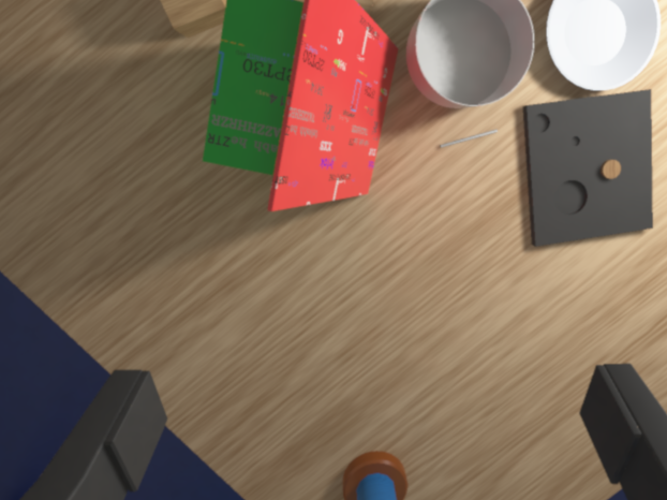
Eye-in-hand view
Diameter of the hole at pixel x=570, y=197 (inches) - 1.8 in
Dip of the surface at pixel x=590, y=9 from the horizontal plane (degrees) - 0 deg
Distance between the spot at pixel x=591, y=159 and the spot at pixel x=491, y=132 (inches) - 5.3 in
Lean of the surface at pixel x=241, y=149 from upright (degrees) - 90 deg
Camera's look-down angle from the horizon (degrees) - 75 deg
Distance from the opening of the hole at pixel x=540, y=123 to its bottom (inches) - 0.2 in
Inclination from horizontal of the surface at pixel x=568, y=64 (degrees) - 34 deg
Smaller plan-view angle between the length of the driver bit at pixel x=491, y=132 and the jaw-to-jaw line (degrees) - 15 deg
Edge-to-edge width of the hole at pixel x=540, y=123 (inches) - 0.9 in
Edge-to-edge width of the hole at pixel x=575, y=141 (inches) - 0.5 in
